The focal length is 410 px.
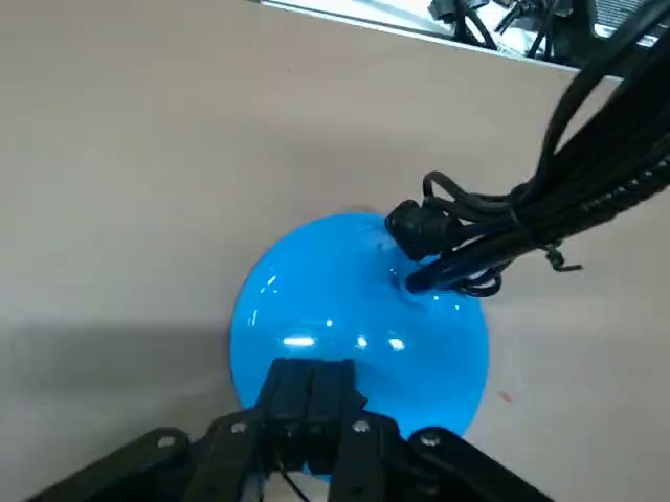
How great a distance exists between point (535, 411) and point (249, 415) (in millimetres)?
193

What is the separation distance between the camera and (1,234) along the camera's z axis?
193mm

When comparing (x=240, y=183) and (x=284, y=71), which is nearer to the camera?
(x=240, y=183)

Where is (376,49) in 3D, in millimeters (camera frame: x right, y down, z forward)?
(25, -138, 269)

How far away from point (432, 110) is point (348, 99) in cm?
5.8

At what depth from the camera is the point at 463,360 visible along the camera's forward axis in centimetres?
22.1

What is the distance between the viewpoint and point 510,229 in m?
0.131

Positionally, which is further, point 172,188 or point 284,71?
point 284,71

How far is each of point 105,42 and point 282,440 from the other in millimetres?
239

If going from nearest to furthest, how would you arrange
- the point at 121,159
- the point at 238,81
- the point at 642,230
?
the point at 121,159 < the point at 238,81 < the point at 642,230

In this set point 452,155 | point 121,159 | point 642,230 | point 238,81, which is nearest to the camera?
point 121,159

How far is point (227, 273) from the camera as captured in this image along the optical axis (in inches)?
8.37

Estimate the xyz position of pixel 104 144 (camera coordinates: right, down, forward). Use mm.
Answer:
(-125, -59, 214)

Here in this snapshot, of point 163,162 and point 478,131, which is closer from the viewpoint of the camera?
point 163,162

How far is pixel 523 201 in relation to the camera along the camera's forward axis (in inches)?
4.74

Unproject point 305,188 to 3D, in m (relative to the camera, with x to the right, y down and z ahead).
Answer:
(-0.019, -0.038, 0.234)

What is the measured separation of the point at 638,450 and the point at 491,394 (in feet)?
0.332

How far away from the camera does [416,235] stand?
0.177 meters

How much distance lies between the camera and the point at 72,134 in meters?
0.212

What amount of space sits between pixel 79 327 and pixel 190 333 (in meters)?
0.051

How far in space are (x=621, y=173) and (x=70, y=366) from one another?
0.224m

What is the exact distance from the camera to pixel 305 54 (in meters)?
0.256

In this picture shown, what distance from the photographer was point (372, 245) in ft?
0.729
